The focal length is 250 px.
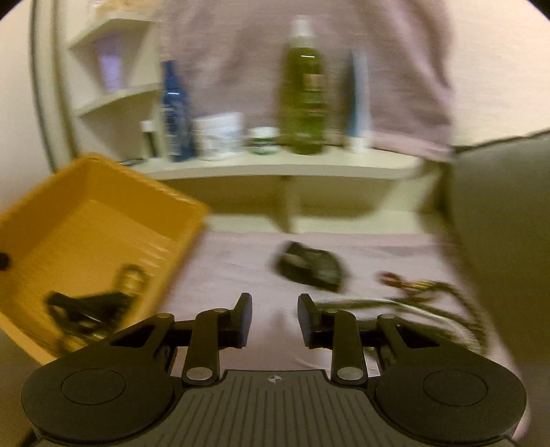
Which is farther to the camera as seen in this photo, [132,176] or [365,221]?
[365,221]

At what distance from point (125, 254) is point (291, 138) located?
253 millimetres

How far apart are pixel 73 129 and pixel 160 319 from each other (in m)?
0.40

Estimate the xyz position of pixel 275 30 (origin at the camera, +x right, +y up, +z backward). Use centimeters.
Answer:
(0.4, 25.9, -24.6)

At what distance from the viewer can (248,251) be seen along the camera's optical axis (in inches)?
12.32

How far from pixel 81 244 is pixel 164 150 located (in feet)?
0.62

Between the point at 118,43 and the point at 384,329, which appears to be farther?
the point at 118,43

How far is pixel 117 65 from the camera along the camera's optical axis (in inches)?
10.67

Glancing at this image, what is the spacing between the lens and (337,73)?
0.27 meters

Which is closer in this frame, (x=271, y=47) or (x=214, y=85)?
(x=271, y=47)

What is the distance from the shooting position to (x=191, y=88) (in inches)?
12.27

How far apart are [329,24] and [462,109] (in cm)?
22.3

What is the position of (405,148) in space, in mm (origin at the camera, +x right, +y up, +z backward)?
(172, 116, -289)

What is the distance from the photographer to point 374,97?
0.27 metres

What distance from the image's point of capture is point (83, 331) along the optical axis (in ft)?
0.57

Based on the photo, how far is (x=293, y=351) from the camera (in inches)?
7.57

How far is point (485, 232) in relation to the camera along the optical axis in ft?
0.67

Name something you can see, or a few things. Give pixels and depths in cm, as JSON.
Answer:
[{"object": "small black case", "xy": [308, 267], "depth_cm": 24.1}, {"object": "lilac towel", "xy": [241, 261], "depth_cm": 29.8}]
